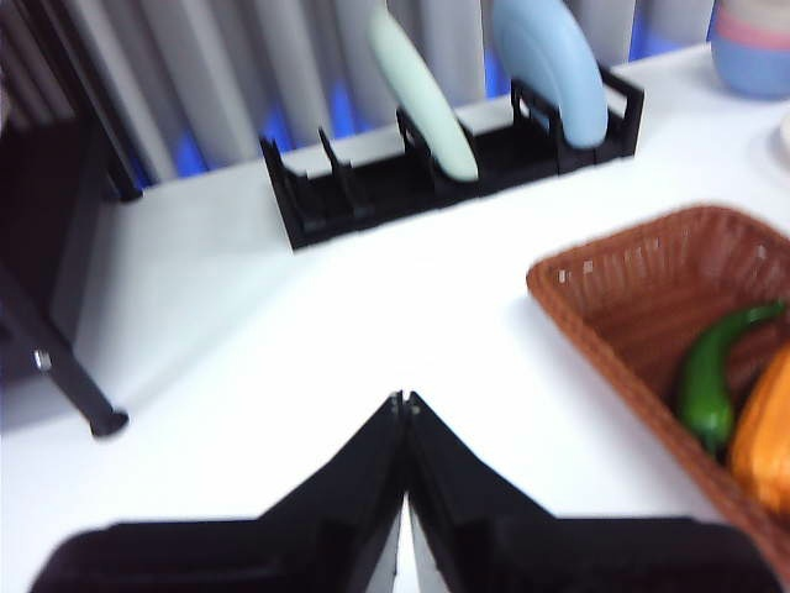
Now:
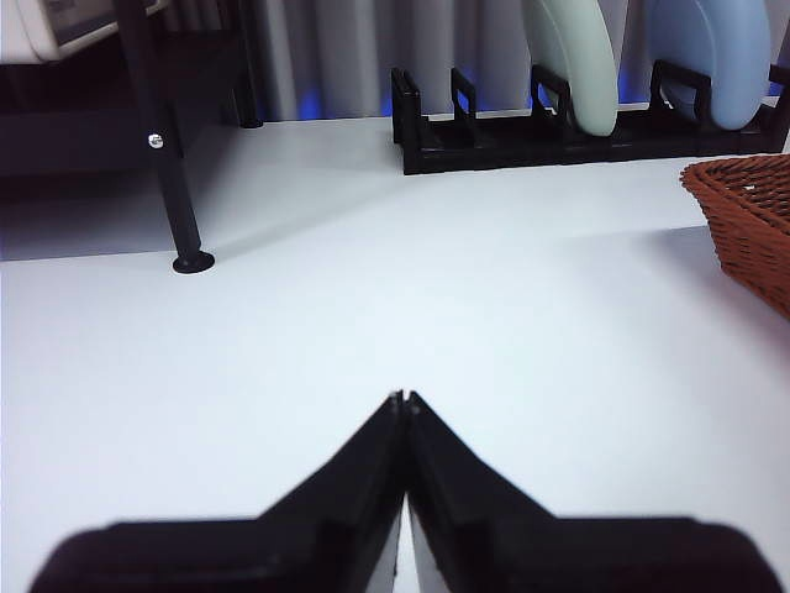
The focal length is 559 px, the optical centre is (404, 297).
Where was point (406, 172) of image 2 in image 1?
[294, 246]
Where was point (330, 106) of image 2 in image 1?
[208, 154]
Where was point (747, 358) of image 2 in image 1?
[588, 447]
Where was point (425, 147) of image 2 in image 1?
[306, 223]
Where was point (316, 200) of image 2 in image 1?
[213, 304]
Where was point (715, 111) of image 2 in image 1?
[568, 137]
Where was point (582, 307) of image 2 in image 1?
[458, 409]
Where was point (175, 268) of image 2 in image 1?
[93, 434]
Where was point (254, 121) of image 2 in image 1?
[134, 190]
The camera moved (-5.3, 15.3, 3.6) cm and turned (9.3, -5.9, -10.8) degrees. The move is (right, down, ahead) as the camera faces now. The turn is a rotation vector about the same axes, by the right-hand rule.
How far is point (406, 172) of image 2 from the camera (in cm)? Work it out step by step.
Same point in image 1: (294, 246)
Lens distortion: small
Without the rotation = (294, 246) rotated by (-9.3, 5.9, 10.8) degrees = (356, 323)
Parallax in y = 323 - 172 = 151 px
Pixels from centre = 323 - 297 = 26 px
Depth = (focal length * move down - pixels from centre * move ahead) / parallax = (559 * 15.3 - 26 * 3.6) / 151 = (8552.7 - 93.6) / 151 = 8459.1 / 151 = 56.0 cm
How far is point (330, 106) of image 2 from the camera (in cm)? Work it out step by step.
Same point in image 1: (208, 154)
Lens distortion: small
Without the rotation = (208, 154) rotated by (-9.3, 5.9, 10.8) degrees = (295, 223)
Parallax in y = 223 - 106 = 117 px
Pixels from centre = 223 - 297 = -74 px
Depth = (focal length * move down - pixels from centre * move ahead) / parallax = (559 * 15.3 - (-74) * 3.6) / 117 = (8552.7 - (-266.4)) / 117 = 8819.1 / 117 = 75.4 cm
